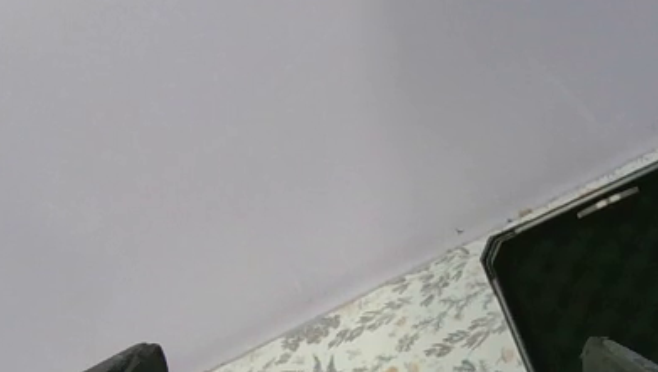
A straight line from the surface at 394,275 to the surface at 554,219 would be 38.9 cm long.
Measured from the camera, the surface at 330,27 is 70.5 cm away.
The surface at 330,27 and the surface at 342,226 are 22.3 cm apart.
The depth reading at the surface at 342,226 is 81.6 cm.
